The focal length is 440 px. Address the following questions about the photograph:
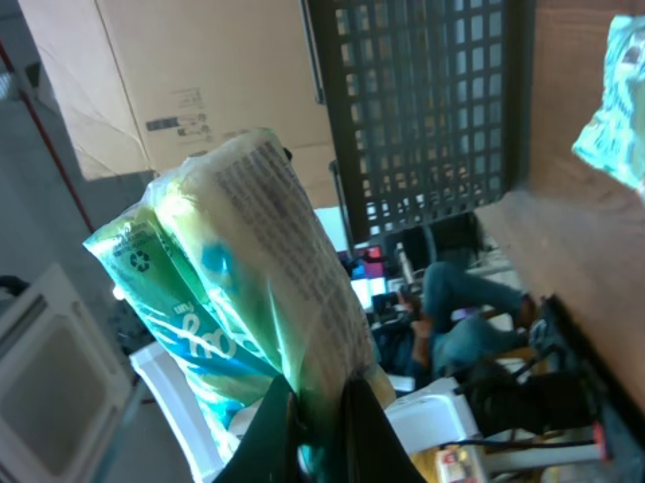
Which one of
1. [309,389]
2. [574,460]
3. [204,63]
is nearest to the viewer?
[309,389]

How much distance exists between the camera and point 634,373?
0.430 meters

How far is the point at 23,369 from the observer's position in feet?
9.365

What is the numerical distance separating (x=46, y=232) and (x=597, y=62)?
406.6 cm

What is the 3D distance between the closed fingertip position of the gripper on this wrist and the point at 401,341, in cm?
213.7

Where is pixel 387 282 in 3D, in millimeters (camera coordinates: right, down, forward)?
(496, 309, 3289)

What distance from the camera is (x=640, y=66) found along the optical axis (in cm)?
31.4

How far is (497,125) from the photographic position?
59.0cm

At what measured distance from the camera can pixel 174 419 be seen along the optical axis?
512mm

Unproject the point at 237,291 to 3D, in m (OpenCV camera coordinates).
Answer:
(-0.016, 0.009, 0.083)

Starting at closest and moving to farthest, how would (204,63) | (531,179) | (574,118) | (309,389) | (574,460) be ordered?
(309,389) < (574,118) < (574,460) < (531,179) < (204,63)

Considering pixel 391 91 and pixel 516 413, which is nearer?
pixel 516 413

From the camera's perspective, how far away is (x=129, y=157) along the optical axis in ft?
3.078

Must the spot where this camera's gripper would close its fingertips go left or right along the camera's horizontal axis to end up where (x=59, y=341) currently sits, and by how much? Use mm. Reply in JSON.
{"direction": "left", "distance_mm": 1897}

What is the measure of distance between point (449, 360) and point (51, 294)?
9.211 feet

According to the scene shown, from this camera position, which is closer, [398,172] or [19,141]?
[398,172]

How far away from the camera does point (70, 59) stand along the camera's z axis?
834 millimetres

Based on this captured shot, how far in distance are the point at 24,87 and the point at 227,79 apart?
318.1 cm

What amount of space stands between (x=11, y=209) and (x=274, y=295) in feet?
13.764

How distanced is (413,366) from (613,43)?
5.934 feet

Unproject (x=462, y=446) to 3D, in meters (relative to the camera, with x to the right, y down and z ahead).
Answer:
(0.163, 0.237, 0.499)

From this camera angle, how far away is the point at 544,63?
0.513 m

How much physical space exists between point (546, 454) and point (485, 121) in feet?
1.403

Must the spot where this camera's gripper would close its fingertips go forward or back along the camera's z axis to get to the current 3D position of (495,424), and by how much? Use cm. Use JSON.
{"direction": "forward", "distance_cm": 39.5}

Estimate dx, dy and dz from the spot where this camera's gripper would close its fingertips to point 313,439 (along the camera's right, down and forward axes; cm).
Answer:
(-0.4, 0.4, -0.9)

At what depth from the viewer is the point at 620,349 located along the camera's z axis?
17.78 inches
